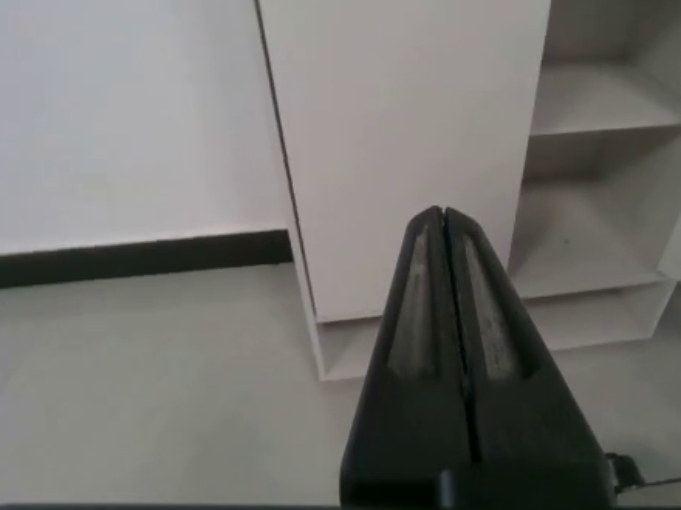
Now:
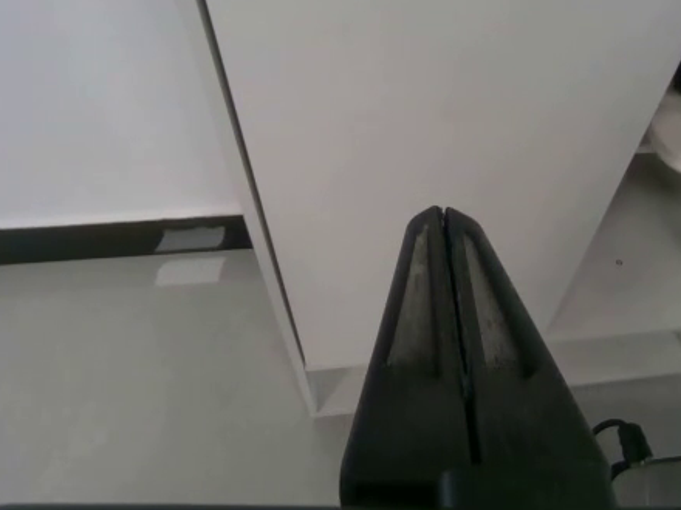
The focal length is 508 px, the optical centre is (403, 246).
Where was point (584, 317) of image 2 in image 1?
[537, 279]
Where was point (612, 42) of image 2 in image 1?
[503, 40]
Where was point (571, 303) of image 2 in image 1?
[527, 270]
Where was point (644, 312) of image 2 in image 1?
[586, 273]
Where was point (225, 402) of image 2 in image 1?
[246, 375]
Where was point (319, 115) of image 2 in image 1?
[319, 95]
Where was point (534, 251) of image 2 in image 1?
[482, 207]
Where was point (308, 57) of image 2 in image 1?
[311, 55]
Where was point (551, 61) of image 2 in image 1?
[466, 54]
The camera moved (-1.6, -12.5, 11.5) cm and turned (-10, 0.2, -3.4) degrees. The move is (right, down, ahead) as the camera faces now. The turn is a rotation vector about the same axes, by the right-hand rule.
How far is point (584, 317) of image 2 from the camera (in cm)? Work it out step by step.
Match in image 1: (537, 279)
Lens distortion: small
With the camera's turn undone = (537, 279) rotated by (10, -0.2, 3.4) degrees = (536, 198)
Disparity in y = 198 − 317 = -119 px
Pixels from centre = 198 − 246 = -48 px
Depth = (focal length × move down − pixels from centre × move ahead) / disparity = (508 × (-12.5) − (-48) × 11.5) / (-119) = (-6350 − (-552)) / (-119) = -5798 / (-119) = 48.7 cm
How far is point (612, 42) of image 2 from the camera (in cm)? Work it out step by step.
Match in image 1: (503, 40)
Lens distortion: small
With the camera's turn undone = (503, 40) rotated by (10, -0.2, 3.4) degrees = (526, -65)
Disparity in y = -65 − 42 = -107 px
Pixels from centre = -65 − 246 = -311 px
Depth = (focal length × move down − pixels from centre × move ahead) / disparity = (508 × (-12.5) − (-311) × 11.5) / (-107) = (-6350 − (-3576.5)) / (-107) = -2773.5 / (-107) = 25.9 cm
